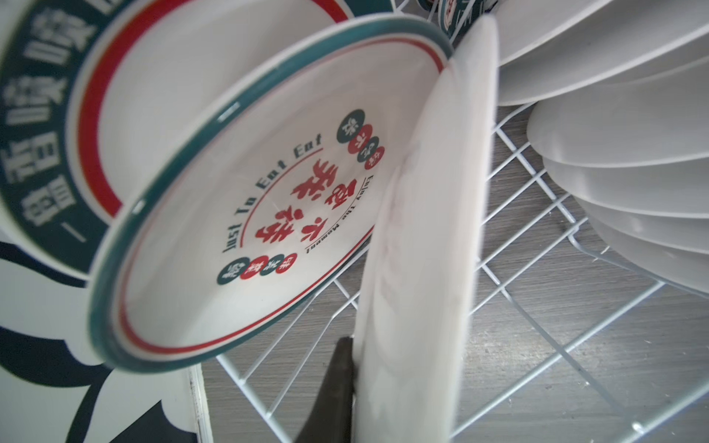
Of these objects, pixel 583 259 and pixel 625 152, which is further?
pixel 583 259

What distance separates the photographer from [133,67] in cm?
8.2

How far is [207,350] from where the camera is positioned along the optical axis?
13.7 centimetres

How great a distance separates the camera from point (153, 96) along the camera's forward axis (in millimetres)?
92

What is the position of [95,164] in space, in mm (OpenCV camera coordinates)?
(-98, -17, 91)

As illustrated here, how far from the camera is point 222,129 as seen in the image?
70 millimetres

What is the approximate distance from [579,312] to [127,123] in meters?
0.337

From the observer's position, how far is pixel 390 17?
0.075m

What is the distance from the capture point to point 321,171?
0.128 m

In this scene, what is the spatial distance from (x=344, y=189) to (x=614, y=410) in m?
0.314

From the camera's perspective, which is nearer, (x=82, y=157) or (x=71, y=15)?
(x=71, y=15)

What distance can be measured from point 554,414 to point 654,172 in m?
0.232

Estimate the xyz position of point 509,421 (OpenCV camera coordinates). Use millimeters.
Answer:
(144, 189, 240)

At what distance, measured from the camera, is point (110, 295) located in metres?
0.078

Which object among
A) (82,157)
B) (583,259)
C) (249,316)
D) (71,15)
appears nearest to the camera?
(71,15)

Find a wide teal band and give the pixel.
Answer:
[57,114]

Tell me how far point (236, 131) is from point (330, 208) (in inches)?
3.53

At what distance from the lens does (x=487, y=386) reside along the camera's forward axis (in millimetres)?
241
